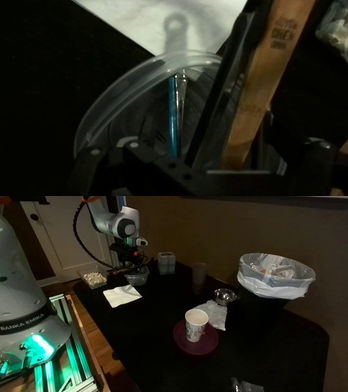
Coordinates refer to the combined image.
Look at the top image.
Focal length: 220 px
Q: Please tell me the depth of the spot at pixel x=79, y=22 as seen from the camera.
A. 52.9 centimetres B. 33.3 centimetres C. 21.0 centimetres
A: C
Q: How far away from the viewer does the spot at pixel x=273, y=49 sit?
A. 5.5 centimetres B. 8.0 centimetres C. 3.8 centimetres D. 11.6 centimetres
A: D
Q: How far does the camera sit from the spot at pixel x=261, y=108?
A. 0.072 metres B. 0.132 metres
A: B
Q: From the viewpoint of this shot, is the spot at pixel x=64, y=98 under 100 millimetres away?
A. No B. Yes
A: A
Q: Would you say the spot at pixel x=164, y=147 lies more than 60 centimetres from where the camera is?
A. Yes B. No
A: B
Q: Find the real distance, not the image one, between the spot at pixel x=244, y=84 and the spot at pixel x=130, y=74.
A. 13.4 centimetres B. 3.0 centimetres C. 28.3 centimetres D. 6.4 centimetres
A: A
